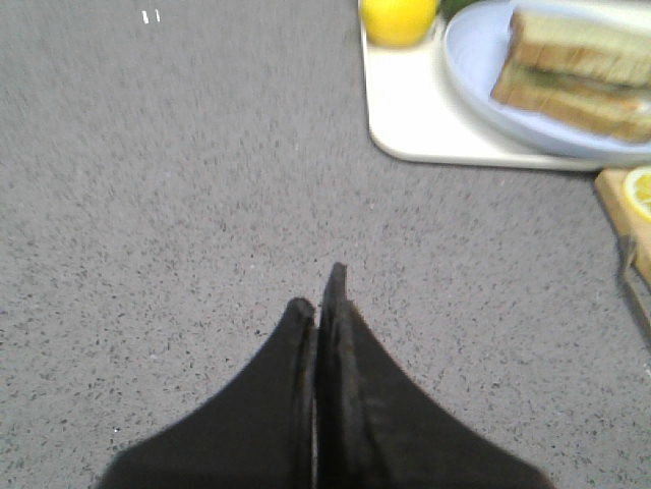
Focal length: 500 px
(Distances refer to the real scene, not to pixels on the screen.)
### Straight-line distance, the spot at pixel <494, 62> to the spot at pixel <494, 247>? A rough figure will do.
Approximately 23 cm

### Straight-line distance, the spot at pixel <208, 283> to the spot at pixel <612, 403>? A rough figure will do.
Approximately 24 cm

### Straight-line distance, the spot at pixel <197, 404> to the spot at pixel <13, 286>? A rough figure will do.
Approximately 13 cm

### The spot at pixel <13, 286> nearer to the lens than the spot at pixel <494, 247>? Return a boolean.
True

### For the spot at pixel <494, 62> and the spot at pixel <197, 404>, which is farther from the camera?
The spot at pixel <494, 62>

### What is the distance between the camera and the spot at pixel <496, 325>? A rough figure will do.
Approximately 30 cm

### How far off is the spot at pixel <612, 403> from whoever took this picture? A rough figure will do.
Approximately 28 cm

